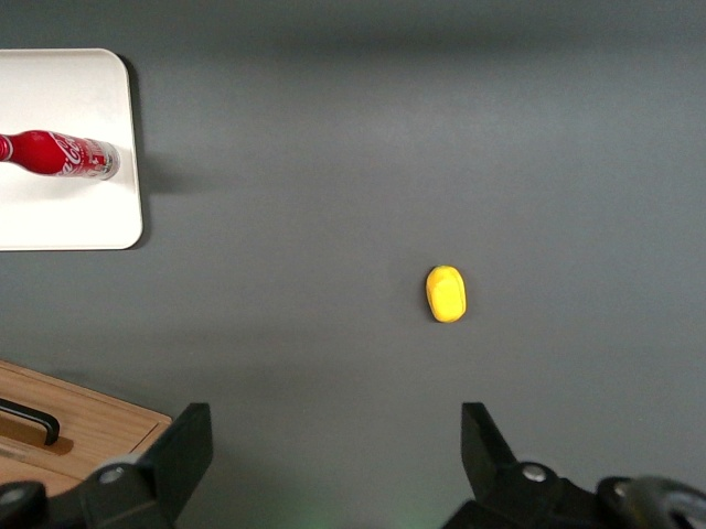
> Tell me the distance from the viewpoint to pixel [565, 338]. I need it in inches.
24.8
> Now find how far pixel [479, 299] is from pixel [603, 35]. I need it in inches.
15.4
> Looking at this photo, what's the depth of pixel [309, 431] in inches?
25.7
> depth from camera for pixel [479, 299]
I need it in inches.
24.4
> So how far away from us is pixel [325, 60] in this picture in inches?
22.3
> Estimate the camera's range to pixel [330, 303]. I need it in inches.
24.4
> Measure how far pixel [330, 303] and pixel [673, 395] are from each other. I need it in inches.
21.4
